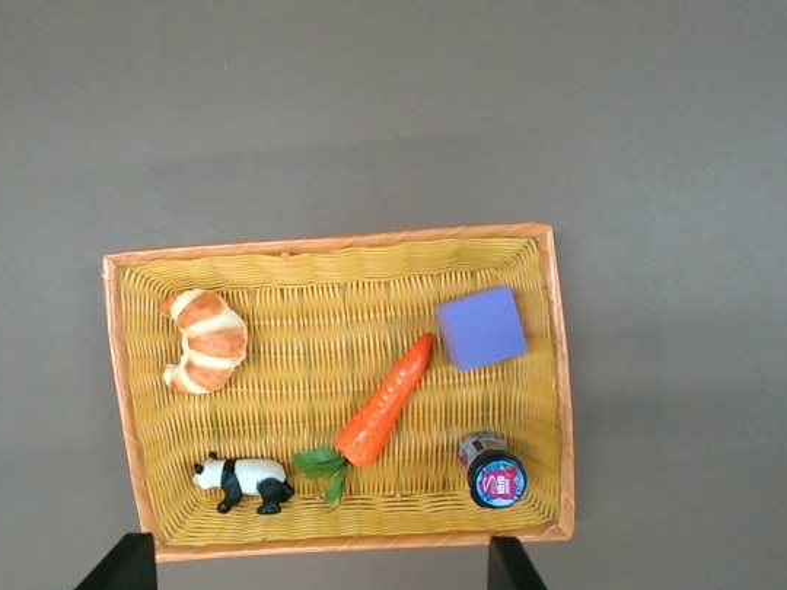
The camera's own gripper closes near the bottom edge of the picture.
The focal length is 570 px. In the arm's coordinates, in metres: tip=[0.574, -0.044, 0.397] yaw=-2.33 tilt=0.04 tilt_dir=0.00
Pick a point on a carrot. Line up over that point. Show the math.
Carrot: pixel (382, 408)
Spot straight below the gripper: (357, 394)
Offset right in the image ≈ 0.023 m
Offset up in the image ≈ -0.010 m
Image right, in the arm's axes = (cos(yaw), sin(yaw)) = (cos(-2.33), sin(-2.33)) = (-0.688, -0.725)
Image up, in the arm's axes = (-sin(yaw), cos(yaw)) = (0.725, -0.688)
Move = offset right * image right + offset up * image up = 0.023 * (-0.688, -0.725) + (-0.010) * (0.725, -0.688) = (-0.023, -0.010) m
New position = tip + move = (0.574, -0.044) + (-0.023, -0.010) = (0.551, -0.054) m
Distance to move = sqrt((-0.023)^2 + (-0.010)^2) = 0.025 m
Already lined up (within 0.02 m)? 0.025 >= 0.02, so no
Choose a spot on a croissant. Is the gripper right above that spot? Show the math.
Croissant: pixel (204, 340)
Spot straight below the gripper: (357, 394)
Offset right in the image ≈ -0.135 m
Offset up in the image ≈ 0.058 m
Image right, in the arm's axes = (cos(yaw), sin(yaw)) = (cos(-2.33), sin(-2.33)) = (-0.688, -0.725)
Image up, in the arm's axes = (-sin(yaw), cos(yaw)) = (0.725, -0.688)
Move = offset right * image right + offset up * image up = -0.135 * (-0.688, -0.725) + 0.058 * (0.725, -0.688) = (0.135, 0.058) m
New position = tip + move = (0.574, -0.044) + (0.135, 0.058) = (0.709, 0.014) m
Distance to move = sqrt(0.135^2 + 0.058^2) = 0.147 m
Lined up (within 0.02 m)? 0.147 >= 0.02, so no
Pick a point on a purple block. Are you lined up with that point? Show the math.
Purple block: pixel (481, 327)
Spot straight below the gripper: (357, 394)
Offset right in the image ≈ 0.110 m
Offset up in the image ≈ 0.064 m
Image right, in the arm's axes = (cos(yaw), sin(yaw)) = (cos(-2.33), sin(-2.33)) = (-0.688, -0.725)
Image up, in the arm's axes = (-sin(yaw), cos(yaw)) = (0.725, -0.688)
Move = offset right * image right + offset up * image up = 0.110 * (-0.688, -0.725) + 0.064 * (0.725, -0.688) = (-0.029, -0.124) m
New position = tip + move = (0.574, -0.044) + (-0.029, -0.124) = (0.545, -0.168) m
Distance to move = sqrt((-0.029)^2 + (-0.124)^2) = 0.127 m
Lined up (within 0.02 m)? 0.127 >= 0.02, so no
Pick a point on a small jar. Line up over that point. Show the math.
Small jar: pixel (494, 474)
Spot straight below the gripper: (357, 394)
Offset right in the image ≈ 0.116 m
Offset up in the image ≈ -0.060 m
Image right, in the arm's axes = (cos(yaw), sin(yaw)) = (cos(-2.33), sin(-2.33)) = (-0.688, -0.725)
Image up, in the arm's axes = (-sin(yaw), cos(yaw)) = (0.725, -0.688)
Move = offset right * image right + offset up * image up = 0.116 * (-0.688, -0.725) + (-0.060) * (0.725, -0.688) = (-0.123, -0.043) m
New position = tip + move = (0.574, -0.044) + (-0.123, -0.043) = (0.451, -0.087) m
Distance to move = sqrt((-0.123)^2 + (-0.043)^2) = 0.130 m
Already lined up (within 0.02 m)? 0.130 >= 0.02, so no
